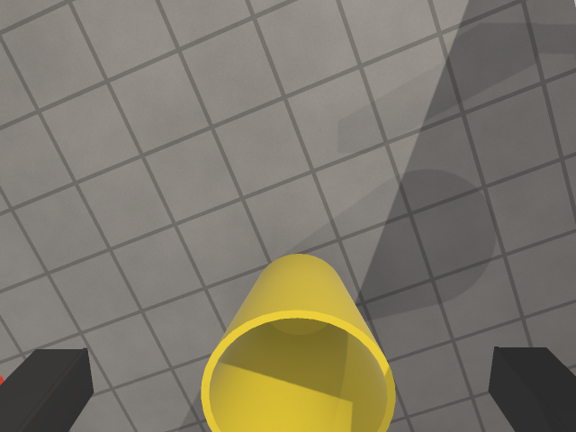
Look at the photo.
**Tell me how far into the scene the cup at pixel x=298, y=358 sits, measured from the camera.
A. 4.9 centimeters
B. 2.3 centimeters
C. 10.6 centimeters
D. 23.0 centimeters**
D

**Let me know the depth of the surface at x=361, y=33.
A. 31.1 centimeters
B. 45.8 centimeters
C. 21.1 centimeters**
C

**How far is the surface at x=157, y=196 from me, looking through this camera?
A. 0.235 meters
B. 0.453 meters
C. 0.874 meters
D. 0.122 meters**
A

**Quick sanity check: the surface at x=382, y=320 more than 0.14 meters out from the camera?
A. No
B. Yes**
B

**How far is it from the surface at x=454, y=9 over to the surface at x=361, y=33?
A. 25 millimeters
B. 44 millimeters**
B

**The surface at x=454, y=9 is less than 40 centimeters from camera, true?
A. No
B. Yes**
B

